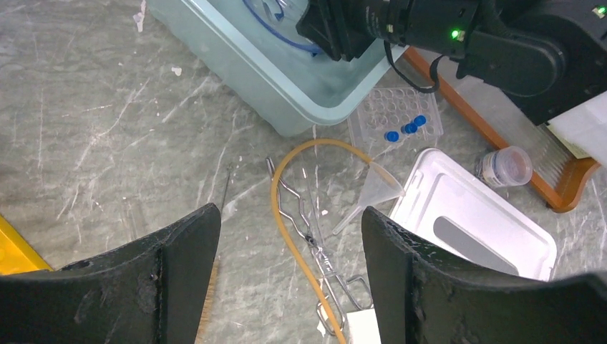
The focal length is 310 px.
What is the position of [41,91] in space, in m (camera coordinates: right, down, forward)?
(-0.288, -0.091, 0.337)

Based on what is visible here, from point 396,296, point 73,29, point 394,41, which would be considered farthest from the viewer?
point 73,29

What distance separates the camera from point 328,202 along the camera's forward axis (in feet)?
1.352

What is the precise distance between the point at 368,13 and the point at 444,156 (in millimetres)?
279

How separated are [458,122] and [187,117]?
416 mm

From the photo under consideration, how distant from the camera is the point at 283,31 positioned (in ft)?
1.423

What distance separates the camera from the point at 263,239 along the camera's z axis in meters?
0.378

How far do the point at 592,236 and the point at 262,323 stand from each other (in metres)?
0.601

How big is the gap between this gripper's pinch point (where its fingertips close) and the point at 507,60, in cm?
16.4

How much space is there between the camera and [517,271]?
18.28 inches

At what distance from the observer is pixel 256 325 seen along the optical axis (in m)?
0.358

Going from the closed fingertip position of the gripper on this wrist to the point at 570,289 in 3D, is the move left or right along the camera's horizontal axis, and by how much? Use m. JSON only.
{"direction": "right", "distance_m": 0.039}

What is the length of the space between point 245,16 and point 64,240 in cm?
34.8

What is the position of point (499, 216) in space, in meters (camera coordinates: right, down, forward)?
(0.307, 0.065, 0.477)

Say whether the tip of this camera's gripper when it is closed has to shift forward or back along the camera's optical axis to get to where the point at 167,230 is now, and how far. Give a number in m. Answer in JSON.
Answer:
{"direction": "back", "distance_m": 0.043}

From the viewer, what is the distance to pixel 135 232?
338 mm

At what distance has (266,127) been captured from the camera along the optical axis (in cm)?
40.6

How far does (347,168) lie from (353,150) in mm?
27

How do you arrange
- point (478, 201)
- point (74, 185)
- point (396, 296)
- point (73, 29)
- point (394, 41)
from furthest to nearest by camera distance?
1. point (478, 201)
2. point (73, 29)
3. point (74, 185)
4. point (394, 41)
5. point (396, 296)

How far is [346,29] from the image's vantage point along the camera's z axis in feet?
0.932

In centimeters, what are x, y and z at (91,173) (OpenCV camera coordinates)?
(-23.2, -0.1, 33.6)

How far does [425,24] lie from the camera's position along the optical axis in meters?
0.230

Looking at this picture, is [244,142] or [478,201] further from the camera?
[478,201]

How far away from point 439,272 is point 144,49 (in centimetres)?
42.1

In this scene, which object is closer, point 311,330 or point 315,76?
point 311,330

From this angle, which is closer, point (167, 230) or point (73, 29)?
point (167, 230)

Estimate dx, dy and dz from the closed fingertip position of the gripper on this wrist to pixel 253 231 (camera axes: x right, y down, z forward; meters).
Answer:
(-0.054, 0.052, 0.227)
